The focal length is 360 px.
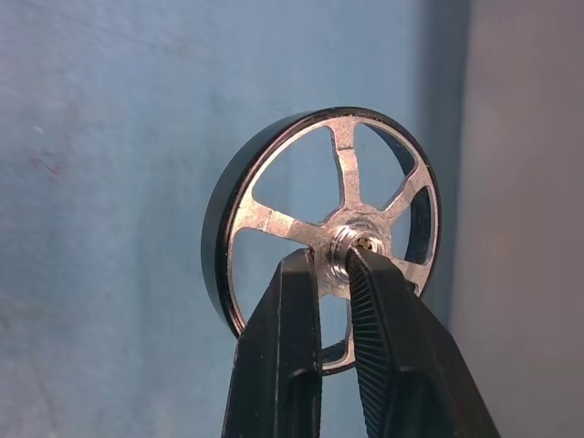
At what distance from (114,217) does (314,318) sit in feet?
0.368

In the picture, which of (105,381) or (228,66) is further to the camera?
(228,66)

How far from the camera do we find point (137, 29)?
0.151 meters

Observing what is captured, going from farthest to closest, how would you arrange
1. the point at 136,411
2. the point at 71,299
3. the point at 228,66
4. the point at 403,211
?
the point at 228,66 → the point at 136,411 → the point at 71,299 → the point at 403,211

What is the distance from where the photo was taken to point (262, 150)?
3.64 inches

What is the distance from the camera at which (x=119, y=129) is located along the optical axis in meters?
0.149

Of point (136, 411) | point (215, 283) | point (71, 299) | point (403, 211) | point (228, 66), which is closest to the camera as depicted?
point (215, 283)

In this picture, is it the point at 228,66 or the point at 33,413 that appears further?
the point at 228,66

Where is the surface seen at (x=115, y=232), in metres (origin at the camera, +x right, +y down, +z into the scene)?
(-0.072, 0.004, 0.150)

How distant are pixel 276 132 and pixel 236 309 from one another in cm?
4.8

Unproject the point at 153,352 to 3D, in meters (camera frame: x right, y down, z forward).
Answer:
(-0.062, 0.060, 0.165)

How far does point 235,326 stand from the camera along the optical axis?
9.8 centimetres

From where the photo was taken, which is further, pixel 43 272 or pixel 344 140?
pixel 43 272

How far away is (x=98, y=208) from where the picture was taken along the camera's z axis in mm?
144

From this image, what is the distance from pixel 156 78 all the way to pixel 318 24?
5.17 inches

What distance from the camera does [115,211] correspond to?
0.149 m

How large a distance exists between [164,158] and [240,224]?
0.293ft

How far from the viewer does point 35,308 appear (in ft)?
0.428

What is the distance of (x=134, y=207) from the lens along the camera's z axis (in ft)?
0.509

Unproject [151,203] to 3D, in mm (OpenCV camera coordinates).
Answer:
(-61, -9, 161)

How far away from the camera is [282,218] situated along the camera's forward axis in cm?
10.0

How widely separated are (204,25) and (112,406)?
180 mm

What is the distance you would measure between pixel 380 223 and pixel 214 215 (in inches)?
2.03
